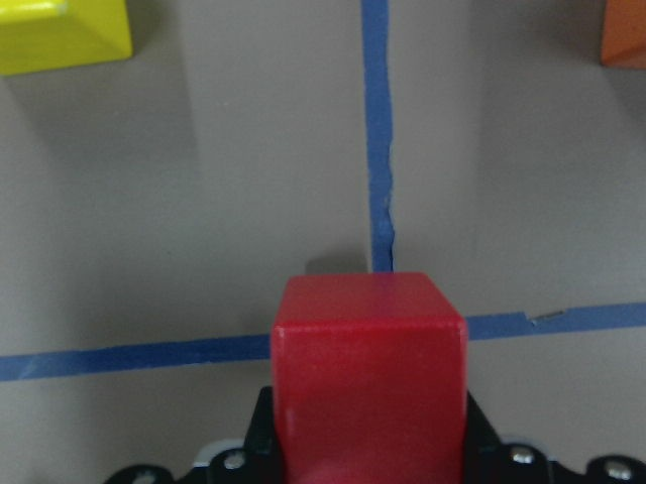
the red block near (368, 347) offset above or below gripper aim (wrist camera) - up 3.7 centimeters
